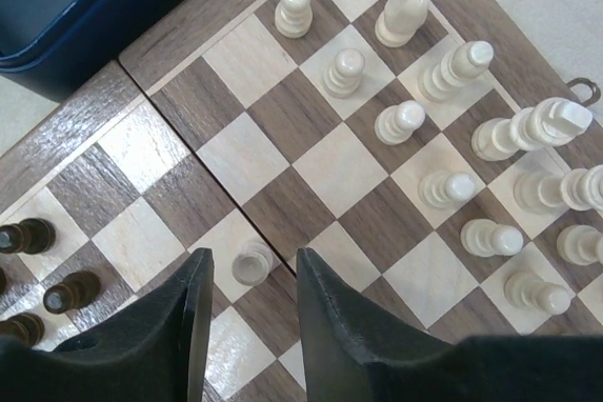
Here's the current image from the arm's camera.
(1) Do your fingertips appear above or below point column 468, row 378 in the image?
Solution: Above.
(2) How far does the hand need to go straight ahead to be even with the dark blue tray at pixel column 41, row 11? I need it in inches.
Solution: 5.3 inches.
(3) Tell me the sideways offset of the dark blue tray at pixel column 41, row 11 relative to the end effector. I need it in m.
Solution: Left: 0.105 meters.
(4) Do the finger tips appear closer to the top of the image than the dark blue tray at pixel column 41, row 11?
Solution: No.
